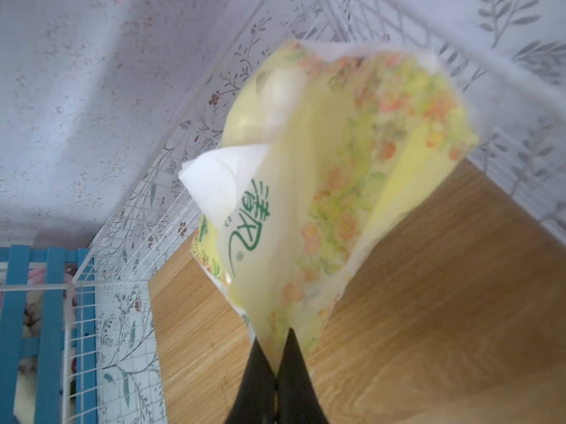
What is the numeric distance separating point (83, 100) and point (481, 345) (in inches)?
17.24

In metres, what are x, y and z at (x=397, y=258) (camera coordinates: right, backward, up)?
(0.062, -0.131, -0.023)

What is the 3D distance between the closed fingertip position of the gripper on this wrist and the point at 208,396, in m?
0.144

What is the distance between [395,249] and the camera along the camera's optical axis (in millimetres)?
132

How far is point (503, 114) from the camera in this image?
12.4 cm

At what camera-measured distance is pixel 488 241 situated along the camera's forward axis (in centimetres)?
11.4

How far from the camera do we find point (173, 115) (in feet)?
1.169

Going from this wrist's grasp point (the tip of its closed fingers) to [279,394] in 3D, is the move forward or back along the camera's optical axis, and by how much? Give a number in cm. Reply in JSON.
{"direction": "back", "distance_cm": 3.0}

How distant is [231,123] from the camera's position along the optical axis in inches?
4.98

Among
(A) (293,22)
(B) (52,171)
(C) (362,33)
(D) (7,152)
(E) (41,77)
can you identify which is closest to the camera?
(C) (362,33)

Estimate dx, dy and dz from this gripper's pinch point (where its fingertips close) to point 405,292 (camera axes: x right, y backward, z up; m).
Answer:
(0.067, -0.031, 0.010)

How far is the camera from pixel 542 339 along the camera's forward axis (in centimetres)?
10.2

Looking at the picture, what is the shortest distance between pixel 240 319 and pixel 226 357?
3.0cm

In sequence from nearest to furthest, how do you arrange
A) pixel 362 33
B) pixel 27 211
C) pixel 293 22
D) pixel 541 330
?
pixel 541 330
pixel 362 33
pixel 293 22
pixel 27 211

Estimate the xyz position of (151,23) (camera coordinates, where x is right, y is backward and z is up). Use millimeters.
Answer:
(-153, -267, 205)

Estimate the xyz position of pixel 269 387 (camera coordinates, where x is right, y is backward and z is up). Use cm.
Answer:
(-0.4, -6.8, -4.6)

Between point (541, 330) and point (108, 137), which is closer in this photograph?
point (541, 330)

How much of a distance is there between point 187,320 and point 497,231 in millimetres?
235

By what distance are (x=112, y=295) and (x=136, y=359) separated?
118mm

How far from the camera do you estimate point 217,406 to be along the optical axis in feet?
0.606

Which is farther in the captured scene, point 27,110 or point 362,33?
point 27,110

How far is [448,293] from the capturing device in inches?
4.68

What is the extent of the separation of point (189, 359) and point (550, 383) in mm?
229

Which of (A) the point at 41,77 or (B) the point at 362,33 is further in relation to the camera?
(A) the point at 41,77

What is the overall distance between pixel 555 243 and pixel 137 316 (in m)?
0.381

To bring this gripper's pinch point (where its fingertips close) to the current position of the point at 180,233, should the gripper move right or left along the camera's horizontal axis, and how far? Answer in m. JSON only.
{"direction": "left", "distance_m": 0.118}

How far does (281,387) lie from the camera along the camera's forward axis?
2.62 inches
